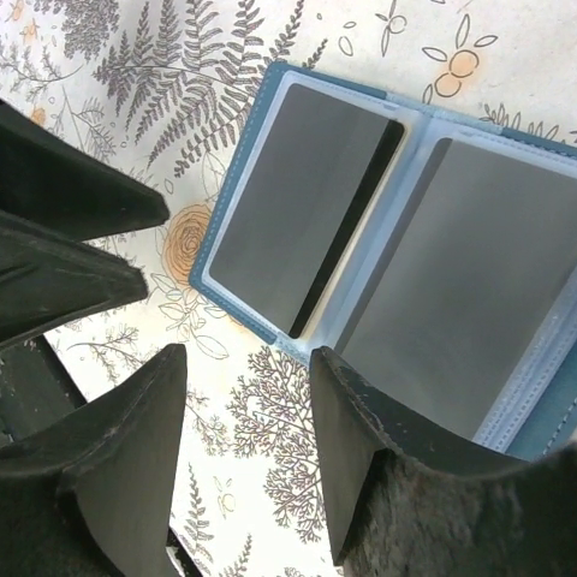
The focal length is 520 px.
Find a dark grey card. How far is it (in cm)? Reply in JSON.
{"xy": [501, 219], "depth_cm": 15.6}
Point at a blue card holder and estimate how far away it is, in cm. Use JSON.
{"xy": [536, 411], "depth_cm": 14.7}
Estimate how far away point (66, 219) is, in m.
0.214
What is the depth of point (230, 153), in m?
0.235
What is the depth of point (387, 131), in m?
0.178
